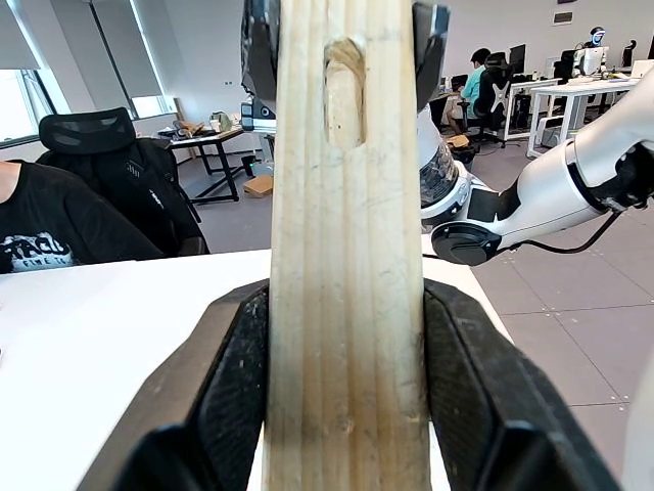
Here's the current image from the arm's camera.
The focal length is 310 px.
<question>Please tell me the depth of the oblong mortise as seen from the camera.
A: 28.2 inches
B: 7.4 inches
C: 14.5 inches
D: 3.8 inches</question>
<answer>D</answer>
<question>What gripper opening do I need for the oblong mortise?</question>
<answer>0.5 inches</answer>
